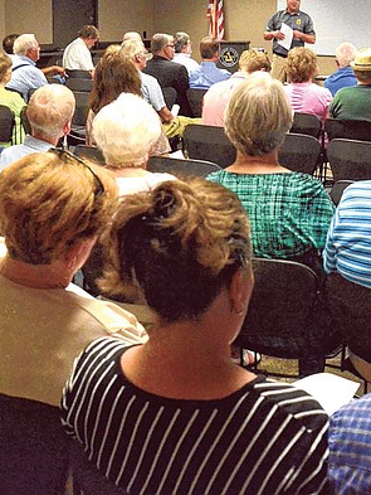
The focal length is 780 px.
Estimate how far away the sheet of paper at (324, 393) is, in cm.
169.6
